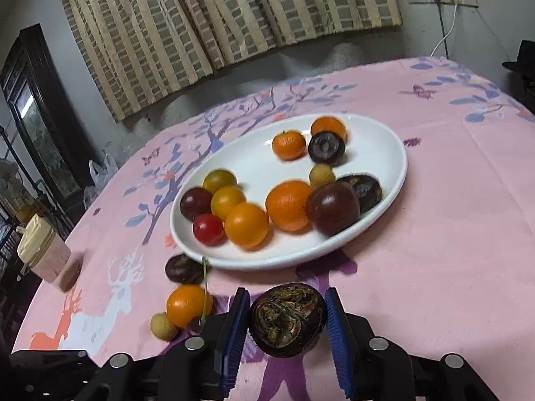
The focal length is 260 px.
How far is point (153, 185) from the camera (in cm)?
43.3
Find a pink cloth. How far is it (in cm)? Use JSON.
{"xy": [475, 265], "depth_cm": 14.7}
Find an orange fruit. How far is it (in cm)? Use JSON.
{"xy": [247, 223], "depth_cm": 20.8}
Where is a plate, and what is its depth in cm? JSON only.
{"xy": [375, 151], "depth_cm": 26.6}
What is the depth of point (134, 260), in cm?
28.9
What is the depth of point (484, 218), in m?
0.167
